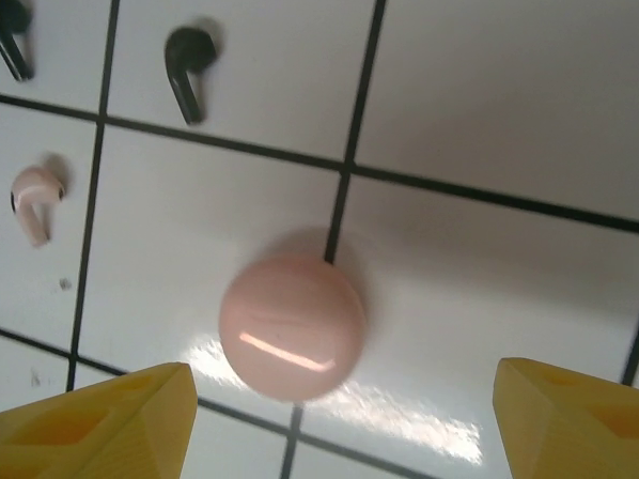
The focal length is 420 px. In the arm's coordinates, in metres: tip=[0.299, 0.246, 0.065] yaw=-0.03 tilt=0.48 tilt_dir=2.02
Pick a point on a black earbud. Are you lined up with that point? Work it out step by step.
Black earbud: pixel (190, 50)
Where the gripper would land: (378, 320)
Offset right in the image ≈ -0.062 m
Offset up in the image ≈ 0.094 m
Image right, in the arm's axes = (cos(yaw), sin(yaw)) = (cos(-0.03), sin(-0.03)) = (1.000, -0.030)
Image up, in the arm's axes = (-sin(yaw), cos(yaw)) = (0.030, 1.000)
Move = offset right * image right + offset up * image up = -0.062 * (1.000, -0.030) + 0.094 * (0.030, 1.000) = (-0.059, 0.096) m
Target = tip + move = (0.299, 0.246) + (-0.059, 0.096) = (0.240, 0.342) m
Length of the move = sqrt((-0.059)^2 + 0.096^2) = 0.113 m
Lined up (within 0.02 m)? 0.113 >= 0.02, so no
